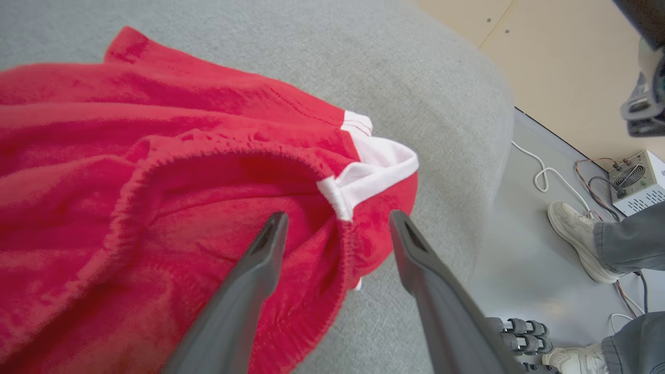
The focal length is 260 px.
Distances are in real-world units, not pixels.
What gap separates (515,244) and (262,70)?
32.08 inches

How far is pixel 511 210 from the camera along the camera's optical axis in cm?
76.2

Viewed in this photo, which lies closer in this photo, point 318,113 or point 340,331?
point 340,331

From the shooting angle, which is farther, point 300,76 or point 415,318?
point 300,76

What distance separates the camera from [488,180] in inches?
8.13

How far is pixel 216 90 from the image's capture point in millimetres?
124

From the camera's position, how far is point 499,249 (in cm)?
67.9

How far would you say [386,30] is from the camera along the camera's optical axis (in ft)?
0.91

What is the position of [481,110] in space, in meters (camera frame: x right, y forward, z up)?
(0.153, 0.254, 0.070)

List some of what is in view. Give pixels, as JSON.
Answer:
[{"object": "small white fan box", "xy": [636, 181]}]

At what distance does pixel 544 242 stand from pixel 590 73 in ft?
1.85

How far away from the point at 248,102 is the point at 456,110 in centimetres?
19.1

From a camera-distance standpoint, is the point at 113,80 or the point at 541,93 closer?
the point at 113,80

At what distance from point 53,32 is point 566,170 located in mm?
1277

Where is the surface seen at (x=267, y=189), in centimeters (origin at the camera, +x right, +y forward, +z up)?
(-2.8, 11.6, -0.5)

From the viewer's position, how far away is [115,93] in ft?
0.33

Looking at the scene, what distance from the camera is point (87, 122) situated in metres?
0.09

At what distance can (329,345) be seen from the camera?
0.11 meters
